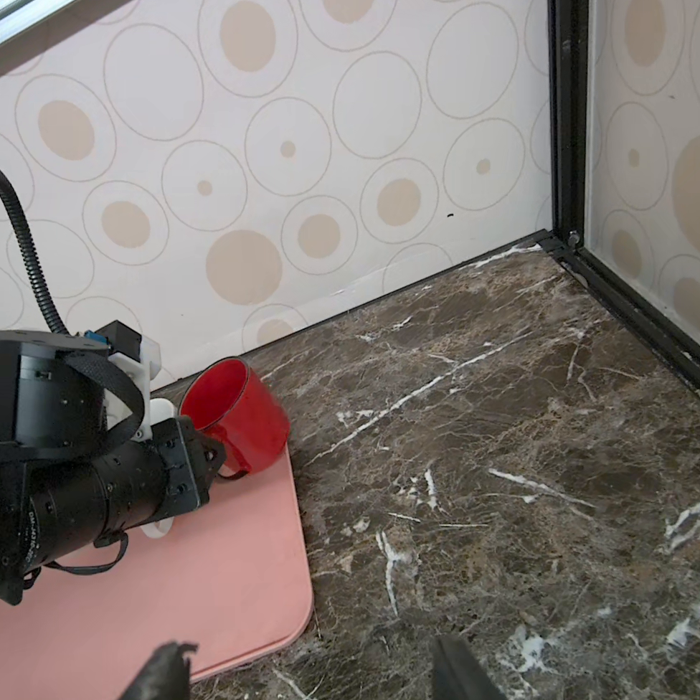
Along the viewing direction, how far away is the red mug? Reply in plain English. The camera is 483 mm from the red mug.
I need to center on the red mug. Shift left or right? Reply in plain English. I'm going with left.
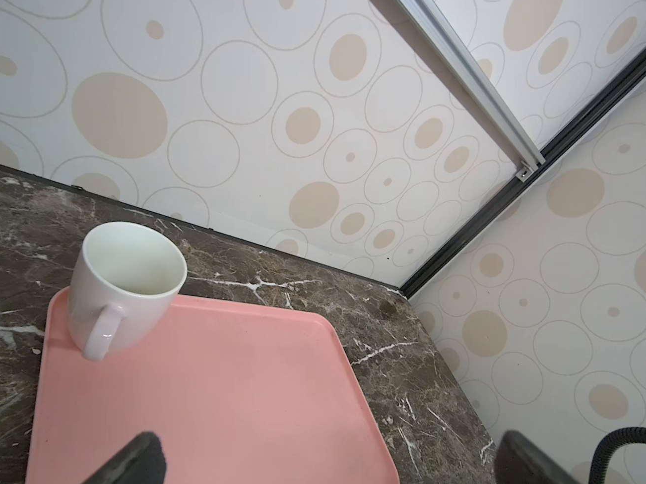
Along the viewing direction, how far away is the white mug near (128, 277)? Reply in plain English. The camera is 329 mm from the white mug near (128, 277).
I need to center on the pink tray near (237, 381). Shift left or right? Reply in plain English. I'm going with left.
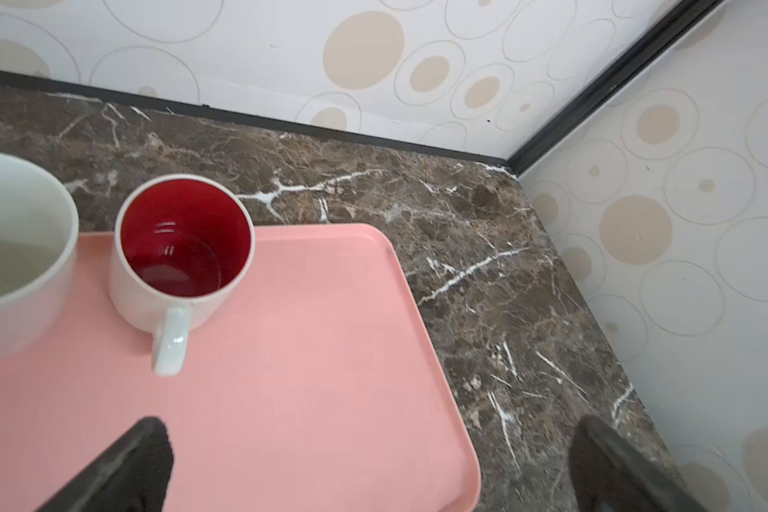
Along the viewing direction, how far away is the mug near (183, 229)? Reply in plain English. The camera is 305 mm from the mug near (183, 229).
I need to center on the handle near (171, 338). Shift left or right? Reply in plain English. I'm going with left.
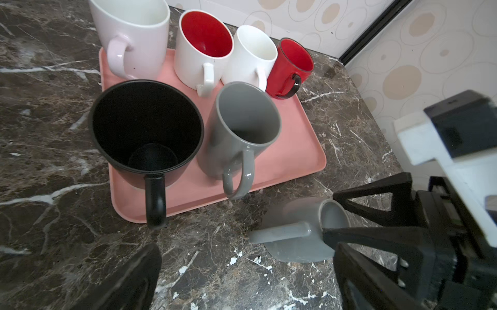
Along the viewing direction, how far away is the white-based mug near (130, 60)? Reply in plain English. The camera is 216 mm from the white-based mug near (130, 60).
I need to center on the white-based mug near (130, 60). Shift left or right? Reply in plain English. I'm going with left.
